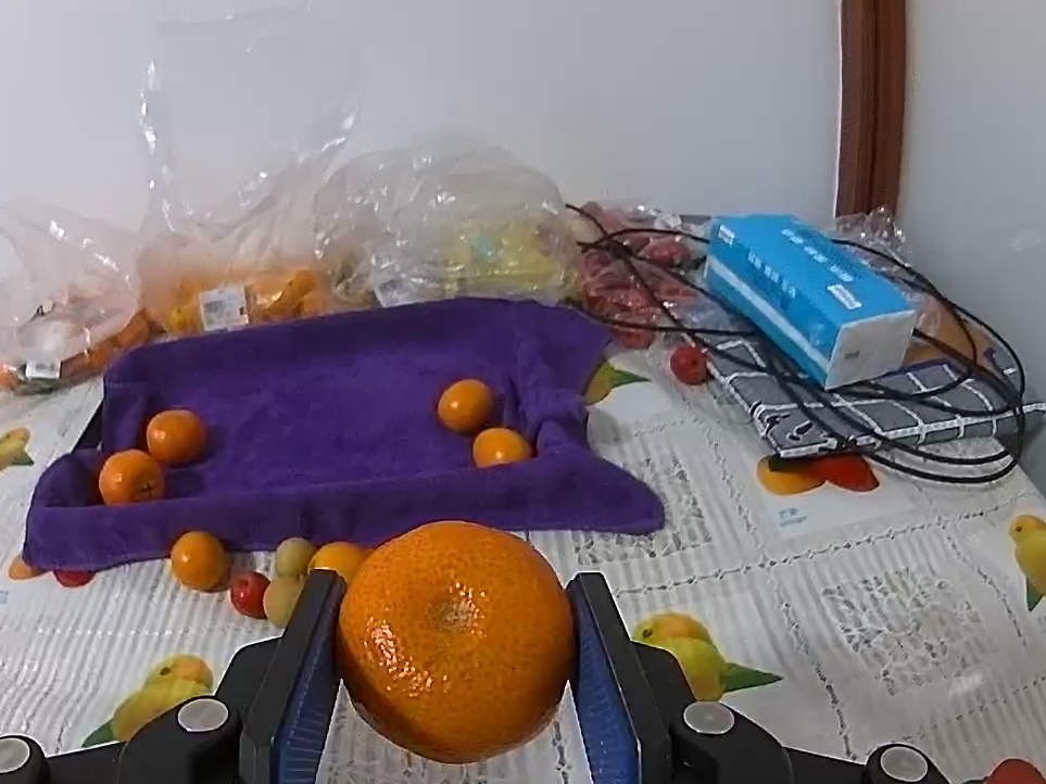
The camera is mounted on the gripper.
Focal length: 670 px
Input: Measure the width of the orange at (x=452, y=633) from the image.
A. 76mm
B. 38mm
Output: B
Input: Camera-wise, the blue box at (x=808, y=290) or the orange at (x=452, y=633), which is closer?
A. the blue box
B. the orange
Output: B
